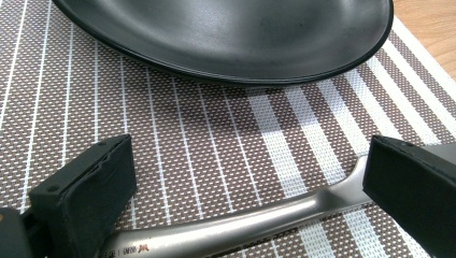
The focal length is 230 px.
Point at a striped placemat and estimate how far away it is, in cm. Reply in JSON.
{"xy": [238, 147], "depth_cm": 11.2}
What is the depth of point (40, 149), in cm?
9.8
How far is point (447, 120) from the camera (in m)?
0.140
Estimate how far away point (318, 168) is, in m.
0.112
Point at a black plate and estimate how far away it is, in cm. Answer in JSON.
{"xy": [241, 42], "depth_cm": 13.8}
